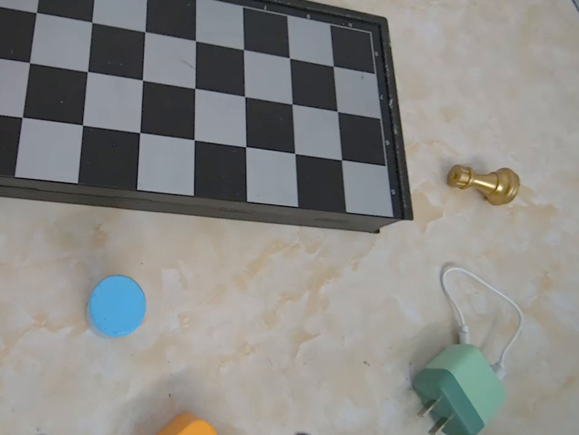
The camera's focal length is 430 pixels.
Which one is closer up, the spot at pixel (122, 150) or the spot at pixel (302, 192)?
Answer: spot at pixel (122, 150)
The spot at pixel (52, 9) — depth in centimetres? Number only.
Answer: 25
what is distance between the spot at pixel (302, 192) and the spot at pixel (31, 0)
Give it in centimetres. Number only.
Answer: 21
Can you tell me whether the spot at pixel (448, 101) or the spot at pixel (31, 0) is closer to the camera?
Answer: spot at pixel (31, 0)
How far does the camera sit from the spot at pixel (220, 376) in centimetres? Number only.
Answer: 28
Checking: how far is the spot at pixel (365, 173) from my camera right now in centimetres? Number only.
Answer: 33
